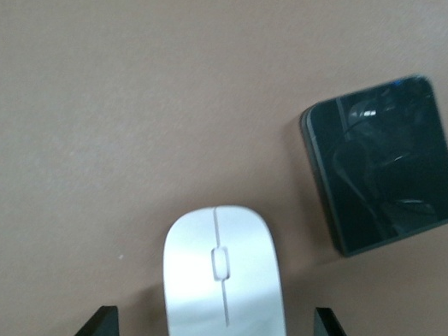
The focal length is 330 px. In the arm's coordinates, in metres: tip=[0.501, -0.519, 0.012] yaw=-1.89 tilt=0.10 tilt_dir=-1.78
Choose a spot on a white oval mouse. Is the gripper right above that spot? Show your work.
White oval mouse: at (221, 269)
Spot straight below the gripper: (216, 315)
Offset right in the image ≈ 0.003 m
Offset up in the image ≈ 0.024 m
Image right, in the arm's axes = (cos(yaw), sin(yaw)) = (cos(-1.89), sin(-1.89)) = (-0.314, -0.949)
Image up, in the arm's axes = (-sin(yaw), cos(yaw)) = (0.949, -0.314)
Move = offset right * image right + offset up * image up = 0.003 * (-0.314, -0.949) + 0.024 * (0.949, -0.314) = (0.022, -0.010) m
New position = tip + move = (0.501, -0.519) + (0.022, -0.010) = (0.523, -0.529) m
Length of the move = sqrt(0.022^2 + (-0.010)^2) = 0.024 m
Lined up (within 0.02 m)? 0.024 >= 0.02, so no
